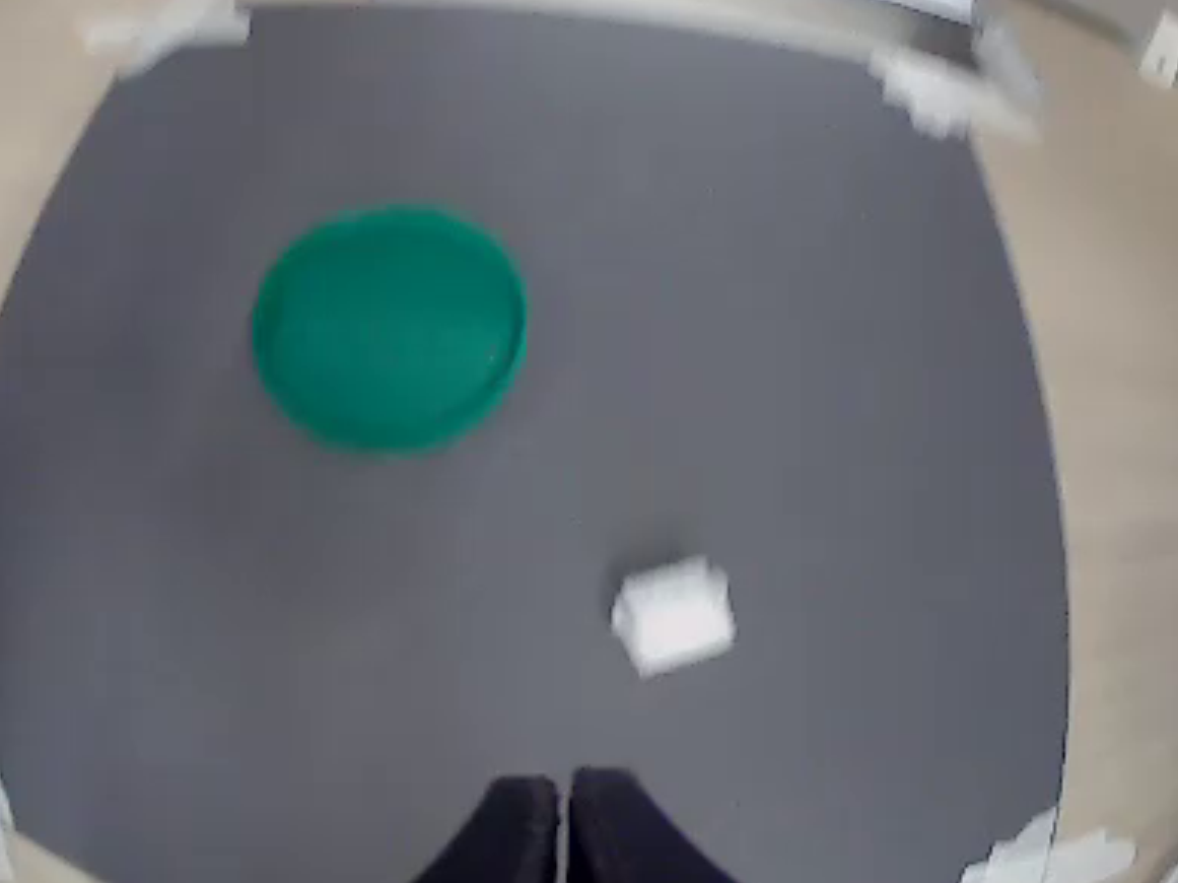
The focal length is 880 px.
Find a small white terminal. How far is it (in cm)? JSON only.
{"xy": [671, 616], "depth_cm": 21.1}
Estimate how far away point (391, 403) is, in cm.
24.6
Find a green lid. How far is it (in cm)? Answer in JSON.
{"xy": [388, 327], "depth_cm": 25.9}
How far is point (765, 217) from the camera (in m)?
0.306
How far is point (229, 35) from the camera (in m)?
0.334
